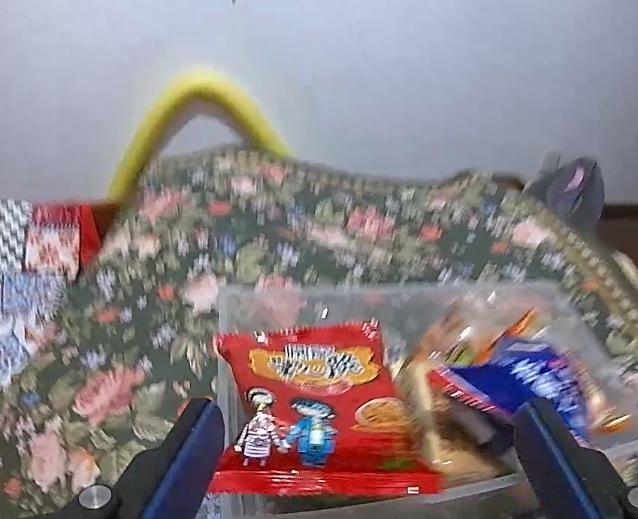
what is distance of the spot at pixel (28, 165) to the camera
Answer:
4 ft
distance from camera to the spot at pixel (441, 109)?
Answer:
5 ft
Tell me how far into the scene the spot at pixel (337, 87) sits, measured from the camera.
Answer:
4 ft
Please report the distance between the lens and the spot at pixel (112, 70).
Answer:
4 ft
